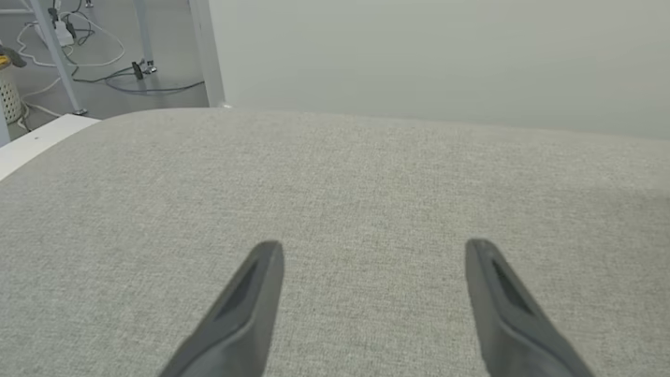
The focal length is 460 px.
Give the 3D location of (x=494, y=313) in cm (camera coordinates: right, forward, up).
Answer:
(3.0, 8.2, -2.3)

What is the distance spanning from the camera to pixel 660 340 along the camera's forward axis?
0.650ft

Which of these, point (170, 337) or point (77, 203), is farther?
point (77, 203)

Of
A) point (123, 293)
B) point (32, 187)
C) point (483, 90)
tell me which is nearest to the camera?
point (123, 293)

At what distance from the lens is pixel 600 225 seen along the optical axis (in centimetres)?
26.8

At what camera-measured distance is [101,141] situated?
15.94 inches

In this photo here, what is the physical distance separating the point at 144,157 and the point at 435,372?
0.913ft

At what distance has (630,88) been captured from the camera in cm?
57.3

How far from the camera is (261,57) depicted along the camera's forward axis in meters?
0.68

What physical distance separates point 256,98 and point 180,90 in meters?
0.81

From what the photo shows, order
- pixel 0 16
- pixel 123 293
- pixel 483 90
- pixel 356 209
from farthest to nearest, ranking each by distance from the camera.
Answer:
pixel 0 16 → pixel 483 90 → pixel 356 209 → pixel 123 293

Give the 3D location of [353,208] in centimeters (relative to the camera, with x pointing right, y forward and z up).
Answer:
(1.2, 28.9, -1.3)

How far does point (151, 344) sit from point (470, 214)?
19.2cm

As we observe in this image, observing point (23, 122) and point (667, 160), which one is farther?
point (23, 122)

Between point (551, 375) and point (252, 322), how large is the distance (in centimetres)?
5.0

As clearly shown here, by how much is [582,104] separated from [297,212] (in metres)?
0.49

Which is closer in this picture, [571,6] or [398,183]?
[398,183]

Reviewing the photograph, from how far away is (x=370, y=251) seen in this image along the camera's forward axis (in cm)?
25.5

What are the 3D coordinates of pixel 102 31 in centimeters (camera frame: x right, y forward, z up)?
(-94.6, 193.9, 63.9)

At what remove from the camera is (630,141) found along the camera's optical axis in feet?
1.26

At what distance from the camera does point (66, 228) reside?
0.951 ft

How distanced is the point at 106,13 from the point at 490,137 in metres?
2.26

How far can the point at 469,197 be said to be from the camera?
11.60 inches
